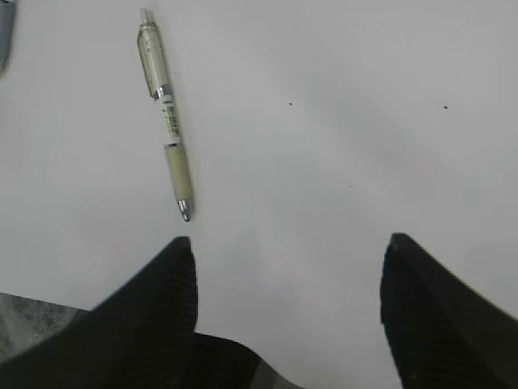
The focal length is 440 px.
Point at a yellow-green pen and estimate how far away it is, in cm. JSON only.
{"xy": [164, 113], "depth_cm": 30.7}
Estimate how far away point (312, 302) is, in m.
0.314
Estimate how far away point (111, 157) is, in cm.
32.6
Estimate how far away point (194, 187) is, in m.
0.320
